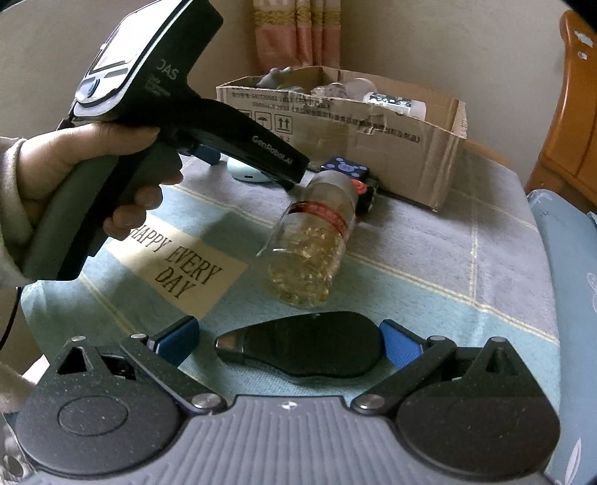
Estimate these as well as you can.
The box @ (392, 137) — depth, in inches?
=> About 8 inches.
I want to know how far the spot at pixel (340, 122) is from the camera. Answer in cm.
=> About 22 centimeters.
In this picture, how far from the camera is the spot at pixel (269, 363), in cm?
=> About 12 centimeters.
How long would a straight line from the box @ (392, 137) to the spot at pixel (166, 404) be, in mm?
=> About 228 millimeters.
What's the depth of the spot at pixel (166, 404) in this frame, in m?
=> About 0.05 meters.
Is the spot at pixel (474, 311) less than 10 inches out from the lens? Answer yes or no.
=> Yes.
